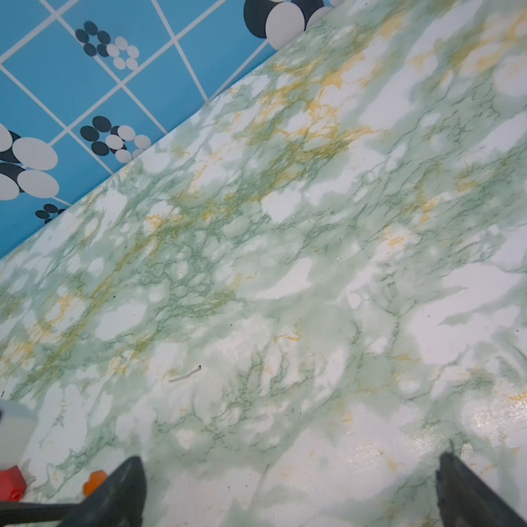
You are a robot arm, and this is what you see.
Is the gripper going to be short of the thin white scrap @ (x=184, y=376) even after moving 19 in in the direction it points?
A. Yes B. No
B.
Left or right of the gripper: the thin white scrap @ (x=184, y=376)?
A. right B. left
B.
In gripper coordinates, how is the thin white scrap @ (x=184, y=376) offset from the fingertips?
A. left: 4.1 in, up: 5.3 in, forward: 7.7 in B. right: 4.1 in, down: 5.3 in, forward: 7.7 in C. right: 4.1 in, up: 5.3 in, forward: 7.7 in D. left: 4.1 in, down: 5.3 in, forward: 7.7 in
D.
